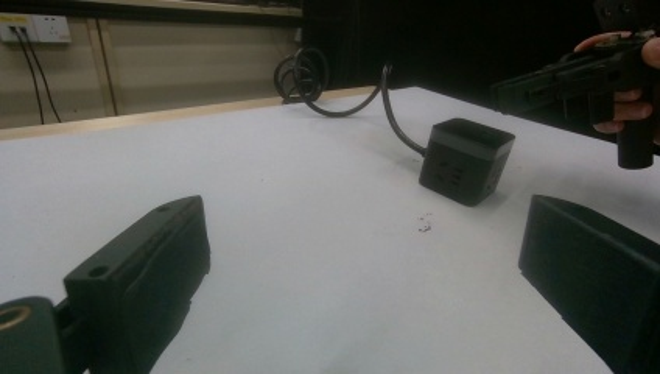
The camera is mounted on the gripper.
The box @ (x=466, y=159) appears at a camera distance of 28.1 cm.
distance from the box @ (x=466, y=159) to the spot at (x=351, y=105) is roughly 29.3 cm
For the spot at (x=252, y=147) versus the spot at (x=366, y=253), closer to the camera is the spot at (x=366, y=253).
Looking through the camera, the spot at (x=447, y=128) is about 29.6 cm away.
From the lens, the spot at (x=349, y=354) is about 16.2 cm away.
